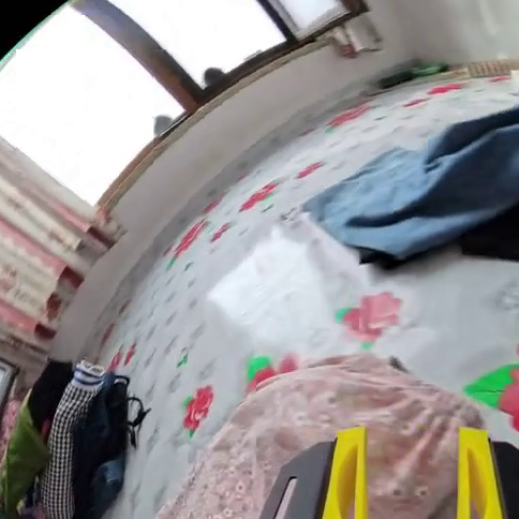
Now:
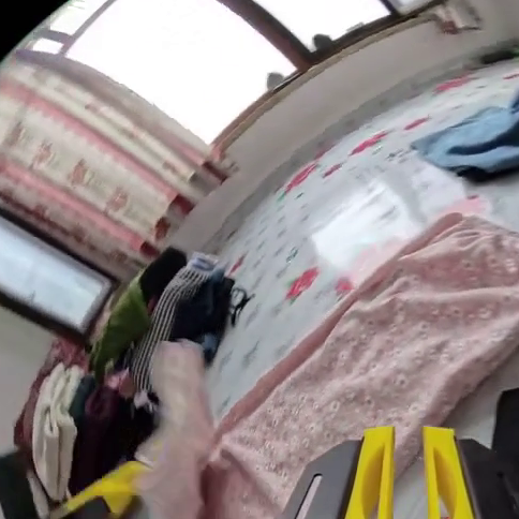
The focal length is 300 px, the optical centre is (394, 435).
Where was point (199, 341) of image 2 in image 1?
[103, 470]
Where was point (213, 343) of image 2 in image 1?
[118, 471]
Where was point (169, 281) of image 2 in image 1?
[58, 402]
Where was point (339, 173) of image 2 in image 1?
[228, 237]
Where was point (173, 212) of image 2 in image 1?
[62, 287]
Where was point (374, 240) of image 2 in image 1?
[271, 356]
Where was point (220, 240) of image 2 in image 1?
[113, 312]
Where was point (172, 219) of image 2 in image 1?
[62, 294]
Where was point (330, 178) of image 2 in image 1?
[220, 243]
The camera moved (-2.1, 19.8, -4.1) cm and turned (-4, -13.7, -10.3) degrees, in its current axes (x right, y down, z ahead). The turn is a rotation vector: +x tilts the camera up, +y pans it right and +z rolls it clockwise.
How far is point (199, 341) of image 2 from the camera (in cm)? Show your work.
In image 1: (103, 470)
Lens distortion: too large to triangulate
Depth by eye: about 75.0 cm
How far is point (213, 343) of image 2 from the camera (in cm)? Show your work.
In image 1: (118, 471)
Lens distortion: too large to triangulate
Depth by eye: about 75.9 cm
